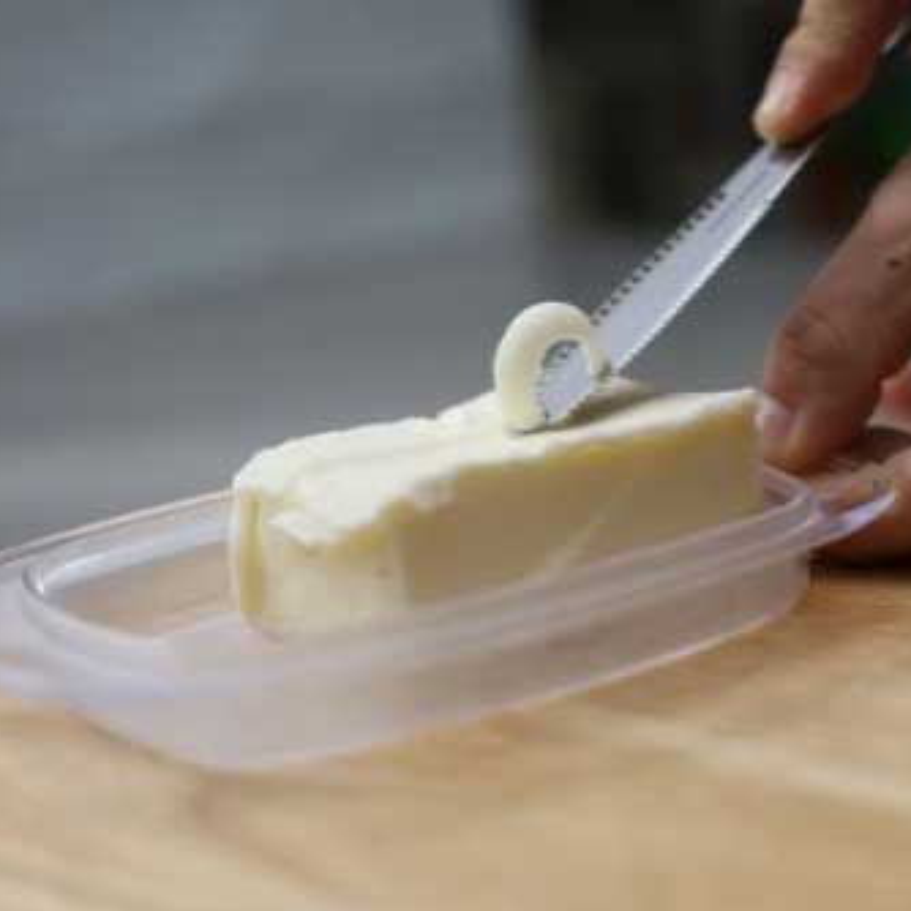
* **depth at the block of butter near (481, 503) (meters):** 0.57
